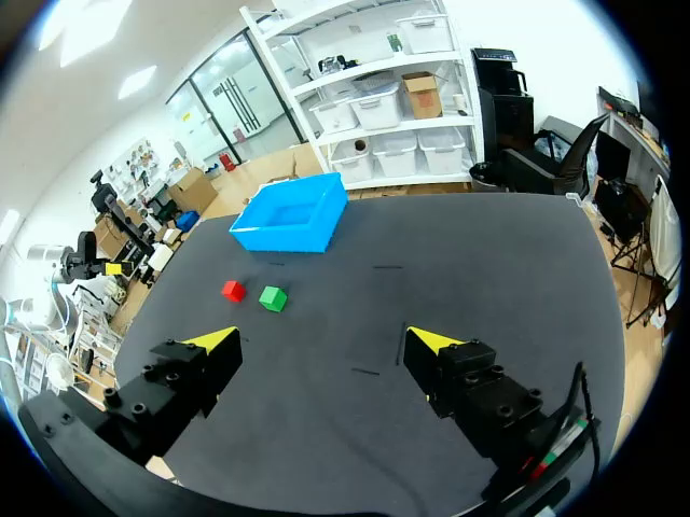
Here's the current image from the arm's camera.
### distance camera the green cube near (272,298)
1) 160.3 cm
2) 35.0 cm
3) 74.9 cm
2)

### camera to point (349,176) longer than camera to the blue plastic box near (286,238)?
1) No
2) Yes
2)

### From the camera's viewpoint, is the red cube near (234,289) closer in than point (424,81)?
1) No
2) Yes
2)

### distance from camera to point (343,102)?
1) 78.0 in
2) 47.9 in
2)

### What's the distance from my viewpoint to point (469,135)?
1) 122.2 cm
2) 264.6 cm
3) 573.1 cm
1)

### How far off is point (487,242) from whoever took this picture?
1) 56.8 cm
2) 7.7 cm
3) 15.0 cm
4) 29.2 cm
4)

